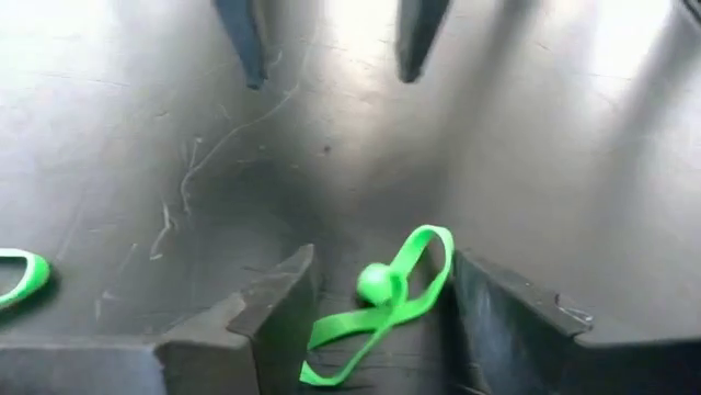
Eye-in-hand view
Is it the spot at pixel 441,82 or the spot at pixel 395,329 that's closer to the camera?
the spot at pixel 395,329
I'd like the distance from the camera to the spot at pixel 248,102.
about 13 centimeters
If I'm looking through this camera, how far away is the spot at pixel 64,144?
about 11 centimeters
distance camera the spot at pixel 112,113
about 12 centimeters
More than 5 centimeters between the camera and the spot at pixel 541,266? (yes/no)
yes
